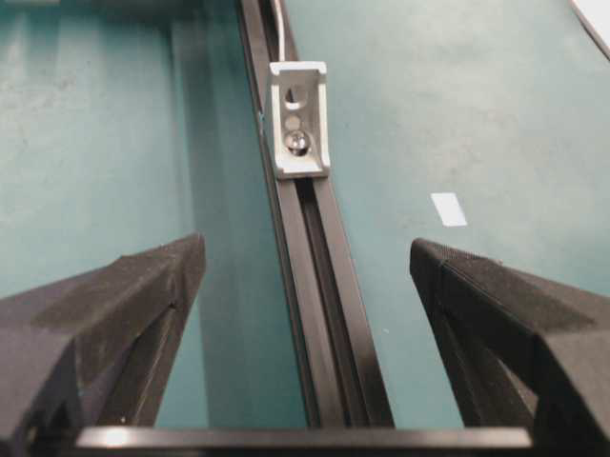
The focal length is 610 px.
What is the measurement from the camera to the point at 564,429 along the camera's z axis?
9.1cm

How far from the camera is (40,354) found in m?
0.09

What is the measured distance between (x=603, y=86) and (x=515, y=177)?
0.10 meters

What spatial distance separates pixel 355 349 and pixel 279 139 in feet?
0.25

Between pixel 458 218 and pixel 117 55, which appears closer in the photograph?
pixel 458 218

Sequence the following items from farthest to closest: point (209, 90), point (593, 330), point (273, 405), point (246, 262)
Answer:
point (209, 90), point (246, 262), point (273, 405), point (593, 330)

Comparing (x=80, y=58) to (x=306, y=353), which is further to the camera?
(x=80, y=58)

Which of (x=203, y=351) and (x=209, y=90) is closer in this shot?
(x=203, y=351)

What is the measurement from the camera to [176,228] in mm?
230

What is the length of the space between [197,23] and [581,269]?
8.62 inches

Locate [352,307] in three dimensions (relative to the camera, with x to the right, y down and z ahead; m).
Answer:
(0.016, 0.024, 0.174)

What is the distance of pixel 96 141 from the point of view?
0.25 metres

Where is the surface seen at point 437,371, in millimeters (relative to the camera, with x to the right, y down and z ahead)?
(48, 50, 205)

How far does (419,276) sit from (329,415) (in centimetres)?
4.3

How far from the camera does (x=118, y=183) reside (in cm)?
24.1

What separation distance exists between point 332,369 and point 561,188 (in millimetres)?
163

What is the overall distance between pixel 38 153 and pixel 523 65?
0.817ft

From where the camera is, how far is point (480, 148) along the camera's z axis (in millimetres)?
280

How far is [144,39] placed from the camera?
0.30m

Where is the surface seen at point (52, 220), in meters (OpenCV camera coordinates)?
(-0.090, -0.002, 0.226)

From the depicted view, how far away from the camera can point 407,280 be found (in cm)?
22.8

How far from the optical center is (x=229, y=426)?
186 mm

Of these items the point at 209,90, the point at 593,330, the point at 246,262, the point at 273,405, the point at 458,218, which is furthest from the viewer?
the point at 209,90
